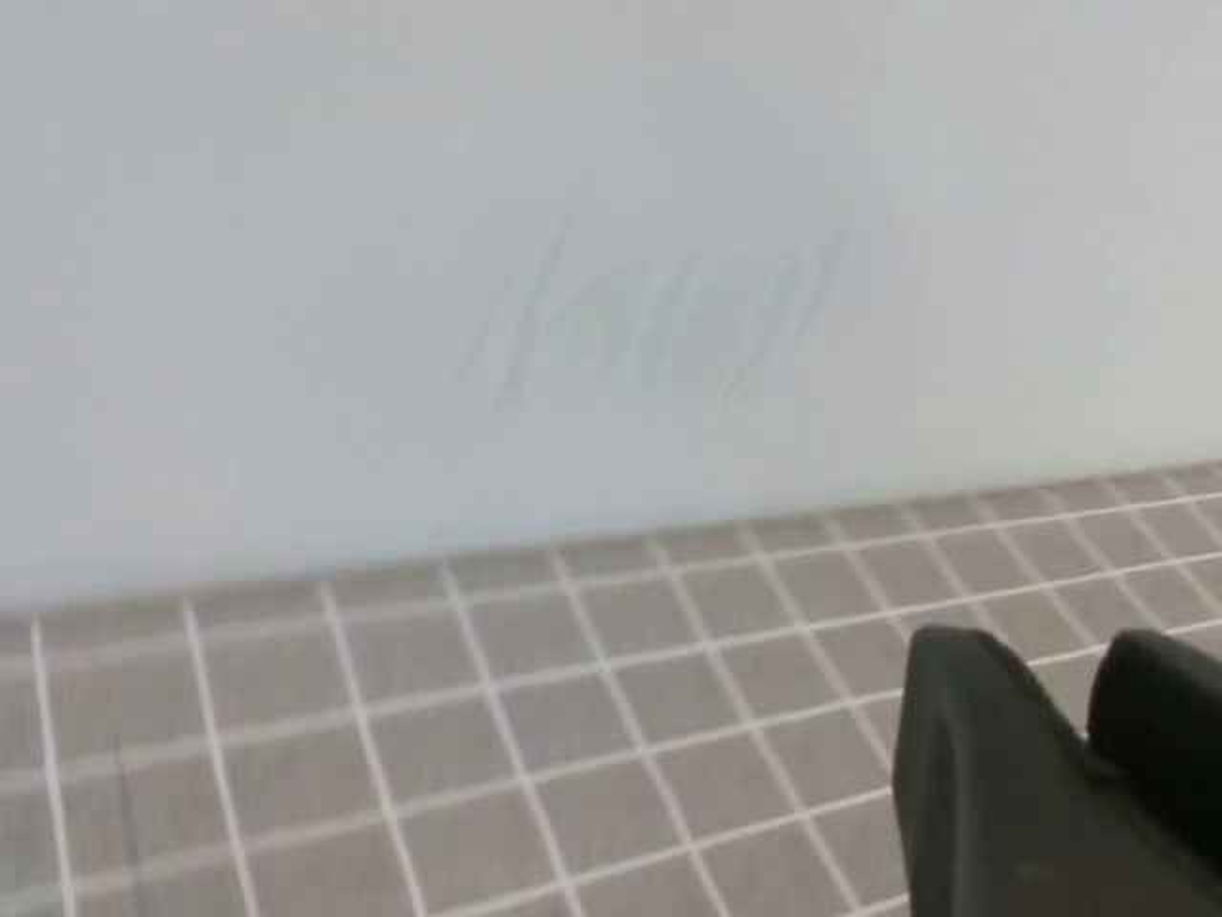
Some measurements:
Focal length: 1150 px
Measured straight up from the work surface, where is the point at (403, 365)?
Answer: 94 mm
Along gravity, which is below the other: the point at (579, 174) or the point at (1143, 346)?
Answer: The point at (1143, 346)
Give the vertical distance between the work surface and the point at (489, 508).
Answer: 24 mm
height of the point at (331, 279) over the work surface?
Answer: 129 mm
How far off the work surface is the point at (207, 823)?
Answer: 0 mm
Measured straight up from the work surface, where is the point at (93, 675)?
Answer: 0 mm
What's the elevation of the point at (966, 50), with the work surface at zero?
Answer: 218 mm
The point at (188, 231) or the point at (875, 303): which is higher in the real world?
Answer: The point at (188, 231)
